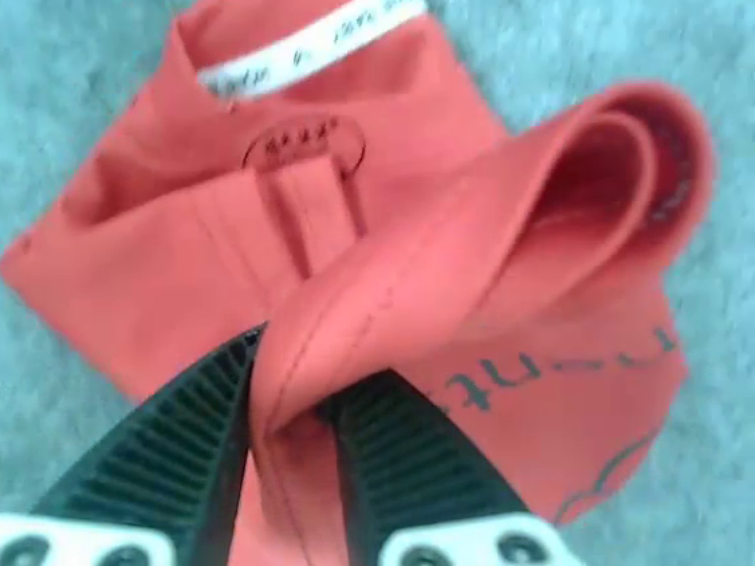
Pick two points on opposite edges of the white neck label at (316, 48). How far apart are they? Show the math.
Actual size ≈ 1.2 cm
Endpoints: (305, 26), (325, 67)
Size in the image = √((325 − 305)² + (67 − 26)²) = 46 px
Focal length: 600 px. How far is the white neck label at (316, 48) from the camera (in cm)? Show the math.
Distance from the camera = focal length × actual size / size in the image = 600 × 1.2 / 46 = 15.7 cm
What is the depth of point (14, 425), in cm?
19.1
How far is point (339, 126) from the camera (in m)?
0.172
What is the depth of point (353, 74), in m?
0.173
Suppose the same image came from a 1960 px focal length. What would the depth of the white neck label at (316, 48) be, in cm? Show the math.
Distance from the camera = focal length × actual size / size in the image = 1960 × 1.2 / 46 = 51.1 cm
